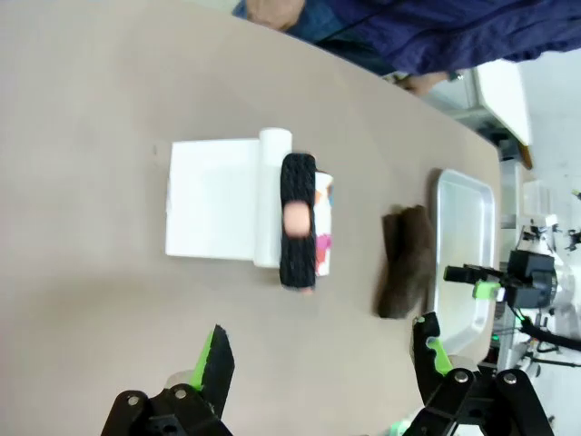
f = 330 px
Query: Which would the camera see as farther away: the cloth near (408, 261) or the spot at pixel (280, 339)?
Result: the cloth near (408, 261)
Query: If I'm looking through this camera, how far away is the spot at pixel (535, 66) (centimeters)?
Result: 207.6 centimeters
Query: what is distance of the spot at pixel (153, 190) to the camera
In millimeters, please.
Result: 281 millimeters
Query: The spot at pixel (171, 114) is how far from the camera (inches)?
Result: 11.2 inches
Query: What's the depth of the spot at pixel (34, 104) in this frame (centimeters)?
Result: 21.0 centimeters
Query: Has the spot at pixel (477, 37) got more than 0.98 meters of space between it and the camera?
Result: no
